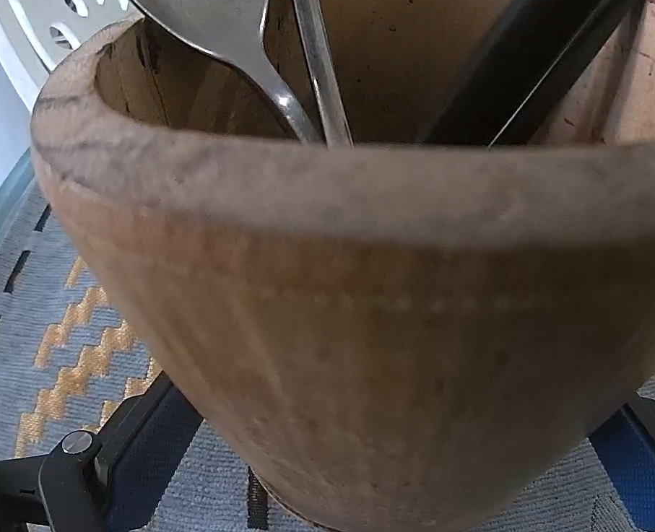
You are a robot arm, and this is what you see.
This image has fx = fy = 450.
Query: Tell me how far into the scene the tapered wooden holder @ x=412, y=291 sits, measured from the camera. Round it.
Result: 3 cm.
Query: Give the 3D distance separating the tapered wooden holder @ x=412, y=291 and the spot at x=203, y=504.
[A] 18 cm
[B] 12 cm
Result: B
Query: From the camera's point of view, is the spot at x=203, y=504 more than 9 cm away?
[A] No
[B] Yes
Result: B
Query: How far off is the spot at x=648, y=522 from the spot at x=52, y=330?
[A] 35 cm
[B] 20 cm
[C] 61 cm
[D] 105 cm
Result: B
